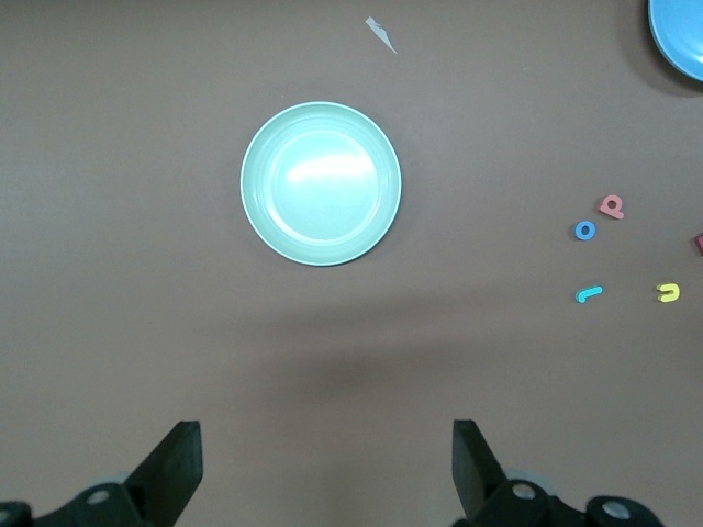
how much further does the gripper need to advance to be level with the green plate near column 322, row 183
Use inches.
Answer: roughly 15.3in
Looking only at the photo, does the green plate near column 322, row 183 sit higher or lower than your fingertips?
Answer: higher
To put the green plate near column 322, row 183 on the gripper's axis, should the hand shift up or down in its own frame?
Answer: up
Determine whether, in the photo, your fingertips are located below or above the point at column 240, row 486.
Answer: above
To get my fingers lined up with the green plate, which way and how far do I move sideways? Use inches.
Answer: left: 1.2in
